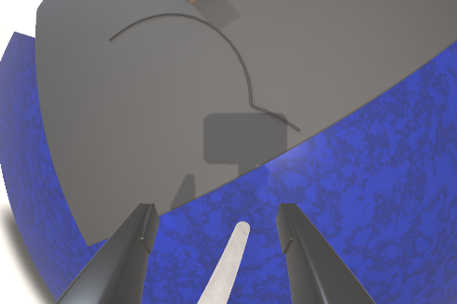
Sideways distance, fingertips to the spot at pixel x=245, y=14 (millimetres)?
34mm right

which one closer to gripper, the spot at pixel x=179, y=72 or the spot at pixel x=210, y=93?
the spot at pixel x=210, y=93

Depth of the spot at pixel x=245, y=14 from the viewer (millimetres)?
approx. 219mm

